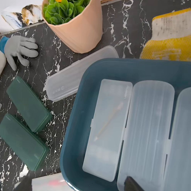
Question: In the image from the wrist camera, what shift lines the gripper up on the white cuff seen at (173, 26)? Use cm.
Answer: right by 20.8; up by 11.4

